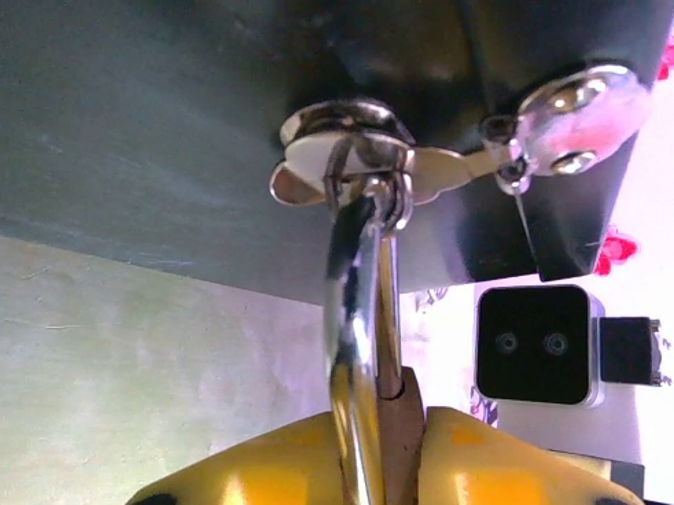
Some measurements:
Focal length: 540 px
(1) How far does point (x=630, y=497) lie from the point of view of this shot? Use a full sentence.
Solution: Seen from the camera, point (x=630, y=497) lies at a depth of 6.2 centimeters.
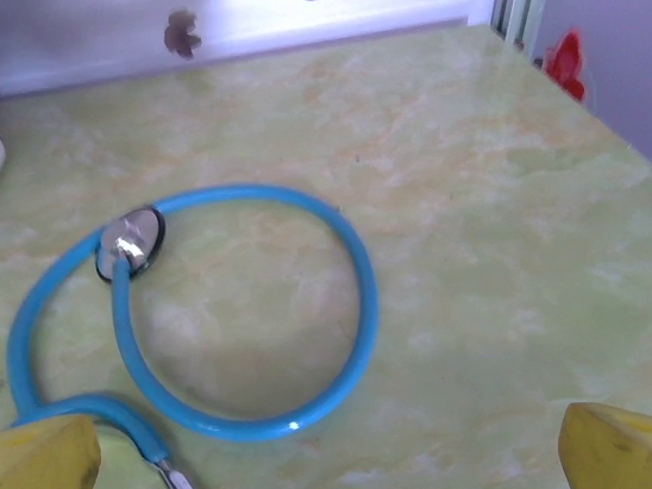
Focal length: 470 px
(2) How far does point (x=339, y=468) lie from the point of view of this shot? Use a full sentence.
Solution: Seen from the camera, point (x=339, y=468) lies at a depth of 16.8 centimeters.
